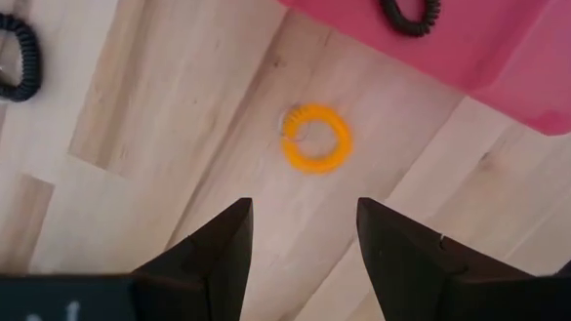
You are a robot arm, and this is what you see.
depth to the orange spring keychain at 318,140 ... 23 centimeters
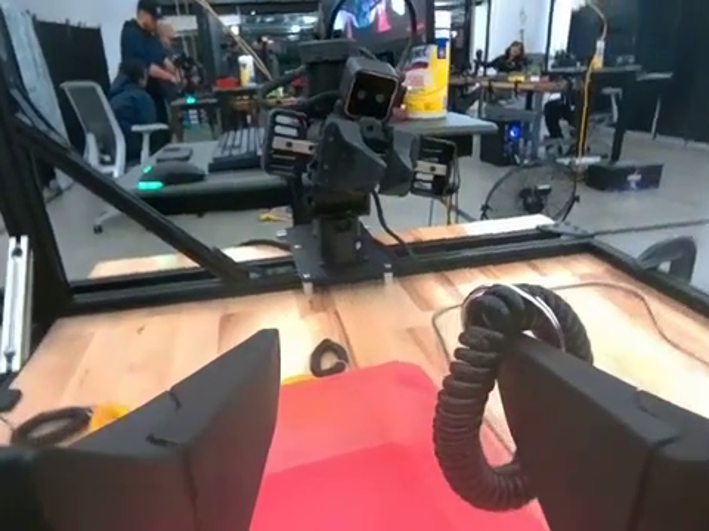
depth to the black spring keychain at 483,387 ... 11 centimeters
